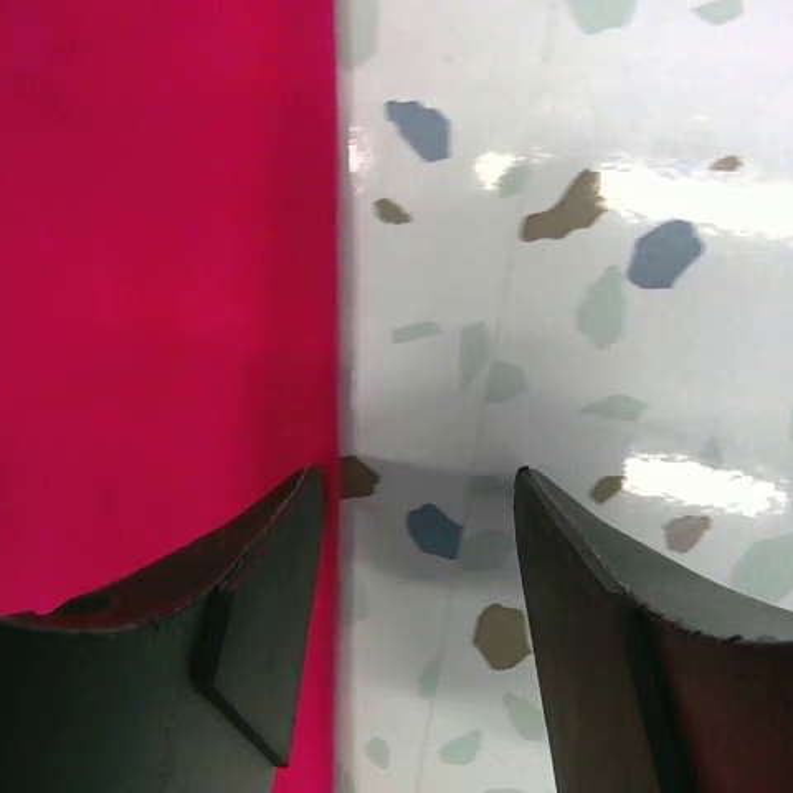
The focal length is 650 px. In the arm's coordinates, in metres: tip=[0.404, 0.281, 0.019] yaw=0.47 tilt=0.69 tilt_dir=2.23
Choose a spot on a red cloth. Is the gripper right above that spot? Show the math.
Red cloth: pixel (109, 169)
Spot straight below the gripper: (420, 478)
Gap right in the image ≈ -0.069 m
Gap up in the image ≈ 0.071 m
Image right, in the arm's axes = (cos(yaw), sin(yaw)) = (cos(0.47), sin(0.47)) = (0.892, 0.453)
Image up, in the arm's axes = (-sin(yaw), cos(yaw)) = (-0.453, 0.892)
Move = gap right × image right + gap up × image up = -0.069 × (0.892, 0.453) + 0.071 × (-0.453, 0.892) = (-0.094, 0.032) m
Goal = tip + move = (0.404, 0.281) + (-0.094, 0.032) = (0.310, 0.313) m
Distance to move = √((-0.094)² + 0.032²) = 0.099 m
Lined up (within 0.02 m)? 0.099 ≥ 0.02, so no
